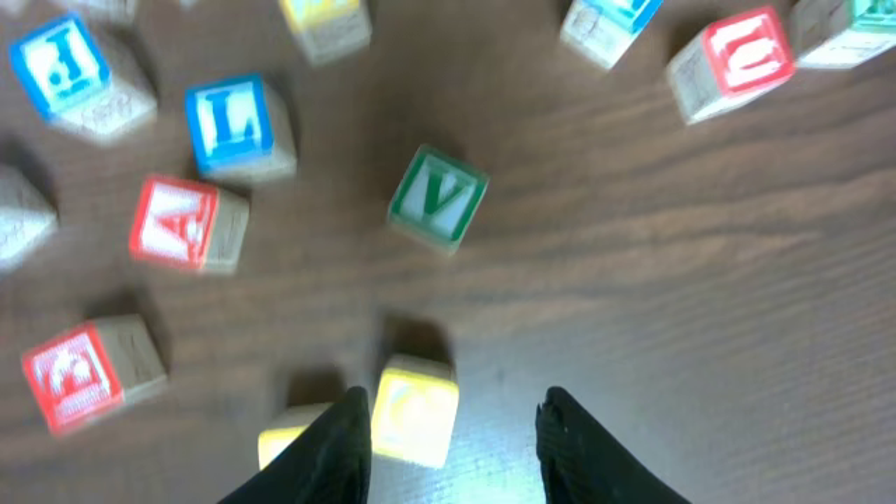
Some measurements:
- I'm about to grab the green picture cube located at (443, 186). How wide is it? Measure in cm.
- 3 cm
- Work out how far the green picture cube located at (443, 186) is from the cropped cube located at (191, 221).
1) 29 cm 2) 10 cm 3) 17 cm
- 2)
- Give me the depth of the green picture cube located at (443, 186).
1) 35 cm 2) 71 cm 3) 17 cm 4) 142 cm
- 3)
